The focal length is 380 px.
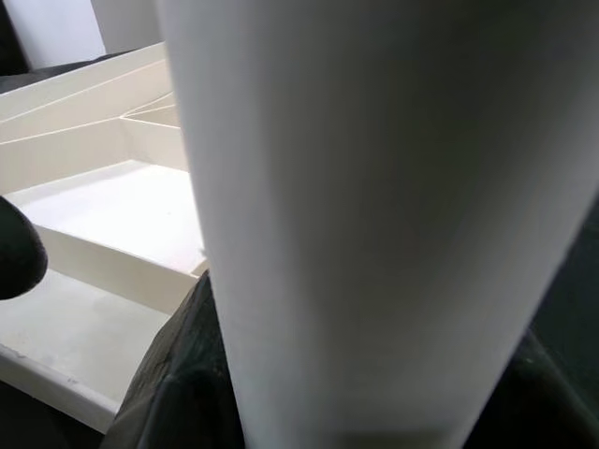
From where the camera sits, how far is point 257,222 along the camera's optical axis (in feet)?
0.177

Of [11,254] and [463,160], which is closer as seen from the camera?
[463,160]

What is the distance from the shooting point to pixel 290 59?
43 millimetres

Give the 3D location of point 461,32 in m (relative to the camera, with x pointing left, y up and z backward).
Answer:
(-0.017, 0.020, -0.039)

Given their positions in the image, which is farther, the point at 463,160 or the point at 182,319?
the point at 182,319

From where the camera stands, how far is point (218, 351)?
2.43 inches

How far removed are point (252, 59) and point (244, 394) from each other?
50 mm

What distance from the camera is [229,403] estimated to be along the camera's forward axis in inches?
2.40

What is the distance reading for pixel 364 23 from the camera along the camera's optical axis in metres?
0.040

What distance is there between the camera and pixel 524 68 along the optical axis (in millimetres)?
41

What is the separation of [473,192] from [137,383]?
5.9 centimetres

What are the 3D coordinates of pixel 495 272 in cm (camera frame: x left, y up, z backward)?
(-2.9, -0.8, -5.5)

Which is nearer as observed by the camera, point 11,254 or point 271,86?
point 271,86

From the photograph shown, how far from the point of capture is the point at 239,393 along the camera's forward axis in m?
0.062

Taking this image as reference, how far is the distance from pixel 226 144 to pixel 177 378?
0.119 feet

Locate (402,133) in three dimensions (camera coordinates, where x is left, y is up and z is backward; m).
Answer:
(-0.012, 0.010, -0.044)

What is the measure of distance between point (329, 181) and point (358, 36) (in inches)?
0.65

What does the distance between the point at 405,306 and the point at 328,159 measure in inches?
0.96

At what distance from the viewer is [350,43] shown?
4.1 centimetres

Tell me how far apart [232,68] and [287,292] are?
0.032 metres

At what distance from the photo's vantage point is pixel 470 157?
0.045m
